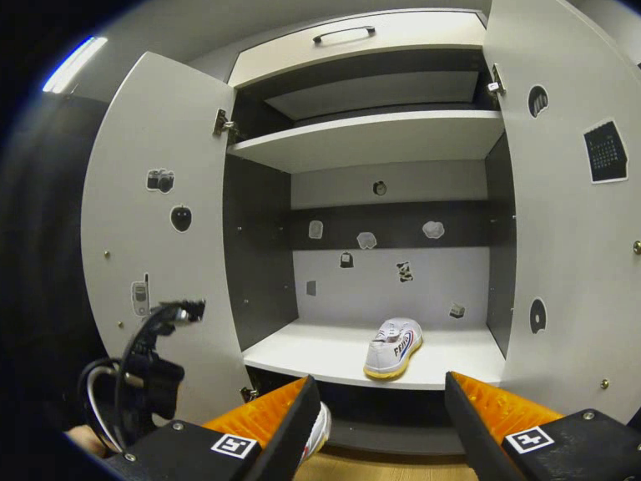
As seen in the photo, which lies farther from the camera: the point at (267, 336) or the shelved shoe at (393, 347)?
The more distant is the point at (267, 336).
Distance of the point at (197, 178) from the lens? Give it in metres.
The point at (197, 178) sits about 0.404 metres away.
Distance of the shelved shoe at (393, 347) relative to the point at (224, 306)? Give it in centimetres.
It's about 30.5 centimetres.
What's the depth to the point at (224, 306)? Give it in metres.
I'd say 0.450 metres.
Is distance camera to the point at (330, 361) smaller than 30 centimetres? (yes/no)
No
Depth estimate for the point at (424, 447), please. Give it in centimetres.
The depth is 34.8 centimetres.
